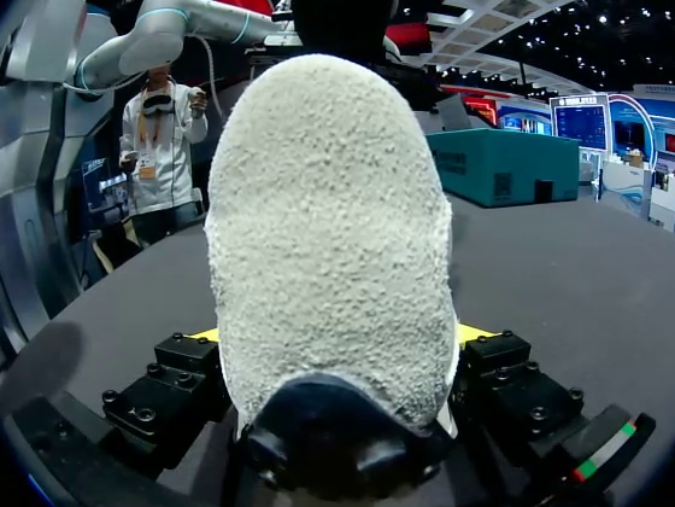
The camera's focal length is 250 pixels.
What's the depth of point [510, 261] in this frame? 21.5 cm
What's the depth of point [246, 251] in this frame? 5.6 cm
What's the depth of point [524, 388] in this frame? 5.0 cm
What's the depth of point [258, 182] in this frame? 5.5 cm
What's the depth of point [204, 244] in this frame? 36.3 cm
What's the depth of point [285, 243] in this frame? 5.4 cm
